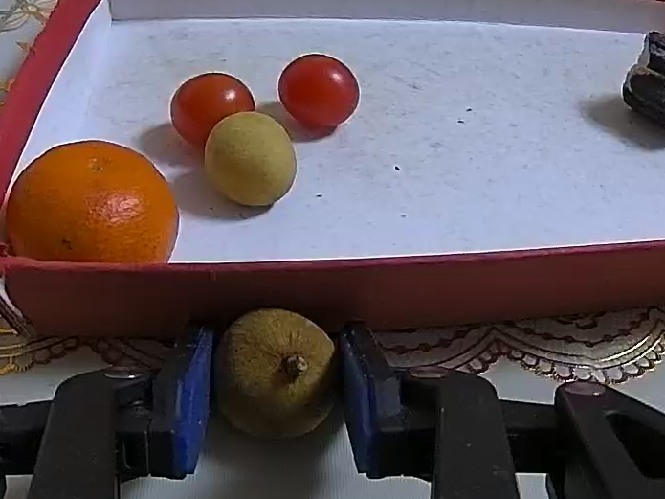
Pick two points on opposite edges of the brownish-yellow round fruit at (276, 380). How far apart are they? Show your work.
Real span ≈ 2.7 cm
Endpoints: (272, 441), (281, 310)
Span in pixels = √((281 - 272)² + (441 - 310)²) = 131 px
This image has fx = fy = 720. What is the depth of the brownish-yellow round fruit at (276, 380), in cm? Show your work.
Depth = focal length × real span / span in pixels = 720 × 2.7 / 131 = 14.8 cm
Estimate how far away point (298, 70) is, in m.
0.25
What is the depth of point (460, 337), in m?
0.18
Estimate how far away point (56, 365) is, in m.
0.17
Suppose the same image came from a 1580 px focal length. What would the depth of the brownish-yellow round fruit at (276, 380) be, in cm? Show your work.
Depth = focal length × real span / span in pixels = 1580 × 2.7 / 131 = 32.6 cm
